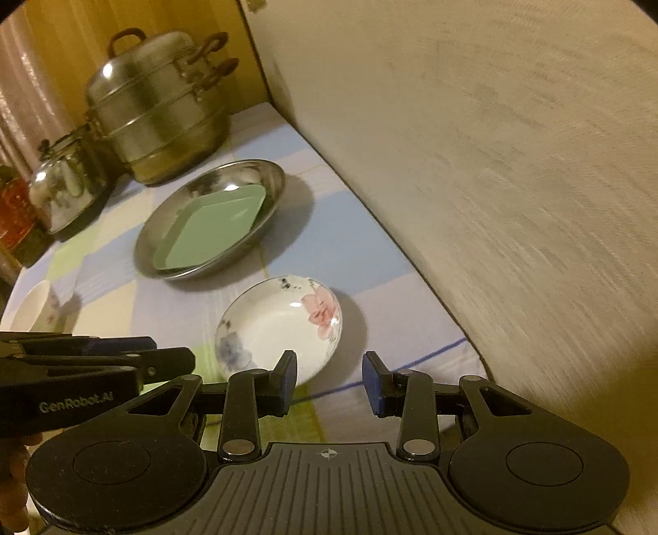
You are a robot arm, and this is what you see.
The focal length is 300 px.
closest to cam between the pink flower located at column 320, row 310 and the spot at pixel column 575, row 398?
The spot at pixel column 575, row 398
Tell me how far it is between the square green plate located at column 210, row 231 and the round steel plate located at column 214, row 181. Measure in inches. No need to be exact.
About 4 in
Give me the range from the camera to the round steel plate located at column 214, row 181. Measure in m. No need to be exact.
About 0.41 m
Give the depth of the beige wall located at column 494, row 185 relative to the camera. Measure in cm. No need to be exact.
About 12 cm
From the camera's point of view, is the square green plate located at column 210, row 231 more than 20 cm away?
Yes
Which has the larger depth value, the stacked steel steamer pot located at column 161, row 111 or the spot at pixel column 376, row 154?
The stacked steel steamer pot located at column 161, row 111
